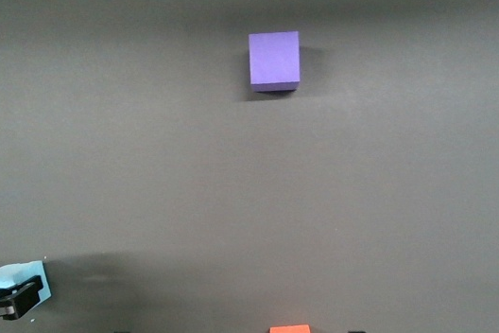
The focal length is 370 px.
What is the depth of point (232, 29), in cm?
50.8
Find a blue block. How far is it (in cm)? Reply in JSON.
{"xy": [7, 275], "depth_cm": 50.6}
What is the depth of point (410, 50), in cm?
50.0
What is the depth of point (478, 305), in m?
0.554
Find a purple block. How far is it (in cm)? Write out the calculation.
Location: (274, 50)
Edges: (249, 62), (298, 60)
Size in the image = √((298 - 249)² + (62 - 60)²) = 49 px
Actual size ≈ 6.2 cm
Depth = focal length × actual size / size in the image = 370 × 6.2 / 49 = 46.8 cm
